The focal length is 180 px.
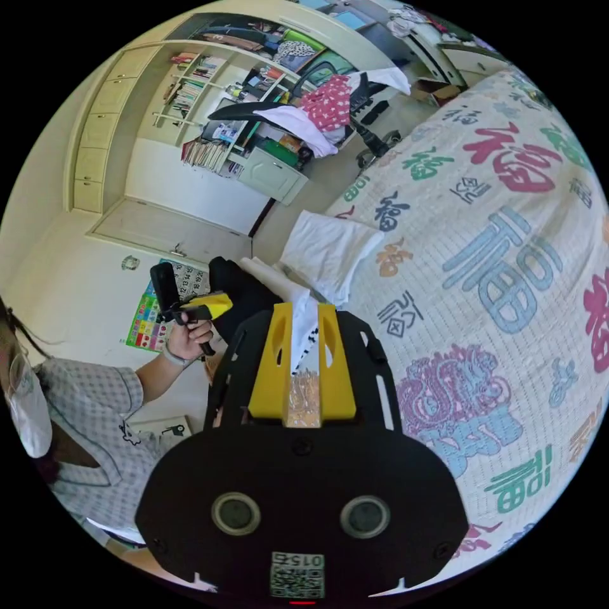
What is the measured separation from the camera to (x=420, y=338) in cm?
17.5

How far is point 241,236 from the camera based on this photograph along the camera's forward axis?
7.696 feet

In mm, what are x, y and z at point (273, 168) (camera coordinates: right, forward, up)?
(-290, 1298, 1268)

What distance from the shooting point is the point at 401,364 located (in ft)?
0.613

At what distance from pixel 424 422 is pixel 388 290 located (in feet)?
0.551

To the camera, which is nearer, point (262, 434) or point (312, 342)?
point (262, 434)

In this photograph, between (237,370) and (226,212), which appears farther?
(226,212)

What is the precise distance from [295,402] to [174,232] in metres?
2.227

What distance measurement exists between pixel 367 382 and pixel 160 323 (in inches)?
61.49

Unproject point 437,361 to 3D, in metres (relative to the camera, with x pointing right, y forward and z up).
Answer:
(0.139, 0.154, -0.054)

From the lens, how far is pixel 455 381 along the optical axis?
5.26 inches

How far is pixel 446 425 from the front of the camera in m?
0.125

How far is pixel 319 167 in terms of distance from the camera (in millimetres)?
1391

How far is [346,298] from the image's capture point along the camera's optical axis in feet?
0.909

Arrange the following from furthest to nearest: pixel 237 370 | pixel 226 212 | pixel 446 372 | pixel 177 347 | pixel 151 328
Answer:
pixel 226 212
pixel 151 328
pixel 177 347
pixel 446 372
pixel 237 370

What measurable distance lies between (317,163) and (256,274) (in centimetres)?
179.4

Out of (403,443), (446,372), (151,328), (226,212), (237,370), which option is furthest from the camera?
(226,212)

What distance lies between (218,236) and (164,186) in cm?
100.9

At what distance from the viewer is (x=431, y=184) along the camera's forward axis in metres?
0.184

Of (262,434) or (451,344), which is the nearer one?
(262,434)

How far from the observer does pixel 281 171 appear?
1.340 meters

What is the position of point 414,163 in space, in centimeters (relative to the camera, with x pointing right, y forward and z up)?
(18.6, 21.0, 25.0)

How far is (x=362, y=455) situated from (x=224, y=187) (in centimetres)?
250.7
